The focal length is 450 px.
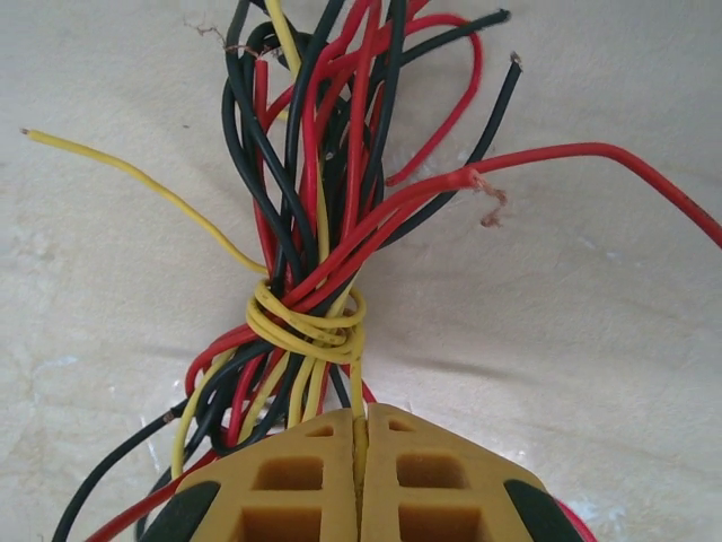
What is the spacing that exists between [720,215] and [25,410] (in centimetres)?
25.8

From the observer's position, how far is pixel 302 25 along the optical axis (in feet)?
0.49

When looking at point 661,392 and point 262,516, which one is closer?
point 262,516

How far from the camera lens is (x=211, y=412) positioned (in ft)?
0.43

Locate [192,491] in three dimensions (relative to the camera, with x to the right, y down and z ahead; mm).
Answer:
(-23, 31, 62)

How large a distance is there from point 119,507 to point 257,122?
0.521 feet

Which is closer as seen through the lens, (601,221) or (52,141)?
(601,221)

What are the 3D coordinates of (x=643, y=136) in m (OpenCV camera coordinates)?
(0.090, -0.042, 0.140)

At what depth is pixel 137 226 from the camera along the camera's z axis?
0.16m

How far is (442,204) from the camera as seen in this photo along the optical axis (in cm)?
14.2

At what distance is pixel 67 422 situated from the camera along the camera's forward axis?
172 mm

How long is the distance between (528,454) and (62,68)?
216mm

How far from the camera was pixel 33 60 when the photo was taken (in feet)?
0.53

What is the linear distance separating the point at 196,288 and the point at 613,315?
14.3cm

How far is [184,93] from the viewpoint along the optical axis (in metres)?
0.16

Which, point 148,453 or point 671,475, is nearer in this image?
point 671,475

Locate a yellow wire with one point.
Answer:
(310,322)

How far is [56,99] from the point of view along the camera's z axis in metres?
0.16
